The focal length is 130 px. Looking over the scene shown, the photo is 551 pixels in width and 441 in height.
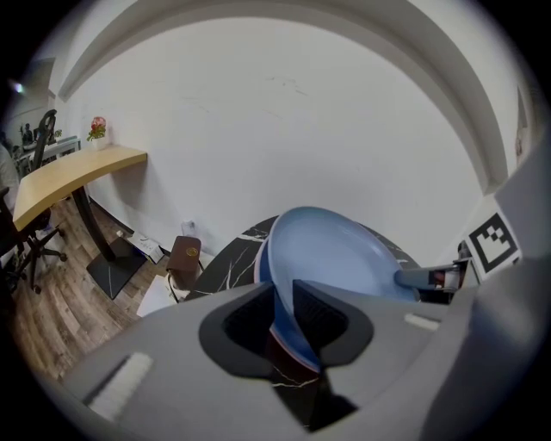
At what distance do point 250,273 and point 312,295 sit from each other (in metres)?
0.11

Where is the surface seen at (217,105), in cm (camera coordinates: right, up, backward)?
(-19.1, 36.6, -31.6)

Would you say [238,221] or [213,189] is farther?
[238,221]

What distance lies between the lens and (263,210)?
0.48 metres

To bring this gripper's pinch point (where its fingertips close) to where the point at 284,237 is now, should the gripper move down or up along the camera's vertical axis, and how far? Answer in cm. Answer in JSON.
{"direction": "up", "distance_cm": 3.0}

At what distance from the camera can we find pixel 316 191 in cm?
42.7

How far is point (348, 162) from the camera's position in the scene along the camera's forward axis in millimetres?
367

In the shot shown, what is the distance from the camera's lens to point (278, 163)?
1.297 feet

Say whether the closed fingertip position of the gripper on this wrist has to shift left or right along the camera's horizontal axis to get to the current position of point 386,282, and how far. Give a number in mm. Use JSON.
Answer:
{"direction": "right", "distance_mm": 179}

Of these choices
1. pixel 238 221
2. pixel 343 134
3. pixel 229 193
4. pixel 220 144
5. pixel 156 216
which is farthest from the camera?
pixel 156 216

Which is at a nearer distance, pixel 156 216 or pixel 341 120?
pixel 341 120

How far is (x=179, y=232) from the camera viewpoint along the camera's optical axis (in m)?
0.60

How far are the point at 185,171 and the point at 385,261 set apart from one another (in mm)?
667

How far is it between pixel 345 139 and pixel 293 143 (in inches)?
6.49

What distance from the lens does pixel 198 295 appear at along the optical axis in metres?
0.12

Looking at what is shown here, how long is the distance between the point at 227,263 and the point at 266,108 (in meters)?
0.42

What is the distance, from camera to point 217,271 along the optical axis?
0.499 ft

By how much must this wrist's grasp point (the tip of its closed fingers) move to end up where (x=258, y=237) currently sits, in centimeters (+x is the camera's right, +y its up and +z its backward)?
(-4.1, 2.0, -12.2)

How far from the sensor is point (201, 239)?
600 mm

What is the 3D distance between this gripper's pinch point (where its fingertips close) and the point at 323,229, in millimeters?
122

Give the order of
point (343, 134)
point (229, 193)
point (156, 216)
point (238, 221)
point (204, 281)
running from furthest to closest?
point (156, 216) → point (238, 221) → point (229, 193) → point (343, 134) → point (204, 281)

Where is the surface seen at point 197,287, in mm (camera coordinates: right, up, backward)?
(-92, -80, -127)

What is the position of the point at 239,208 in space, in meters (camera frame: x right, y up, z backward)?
(-0.143, 0.043, -0.488)

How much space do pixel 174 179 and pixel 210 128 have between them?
0.901ft

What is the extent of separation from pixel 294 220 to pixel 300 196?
276mm

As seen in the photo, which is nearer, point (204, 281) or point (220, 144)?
point (204, 281)

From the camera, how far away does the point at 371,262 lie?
0.646 ft
